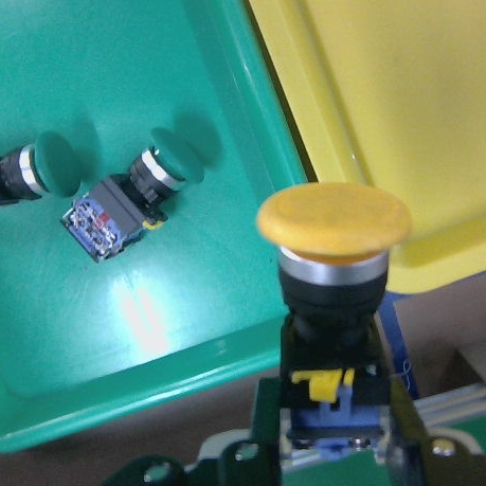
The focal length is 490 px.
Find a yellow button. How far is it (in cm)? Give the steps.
Pixel: (329, 221)
Edges: (257, 222), (410, 222)
Apparent span = 410 - 257 = 153 px
True span ~ 3.9 cm
Distance = focal length * true span / apparent span = 490 * 3.9 / 153 = 12.5 cm
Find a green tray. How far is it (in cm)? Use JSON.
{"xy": [69, 343], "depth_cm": 31.5}
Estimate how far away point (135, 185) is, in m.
0.27
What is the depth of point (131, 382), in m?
0.31
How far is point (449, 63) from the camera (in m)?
0.28
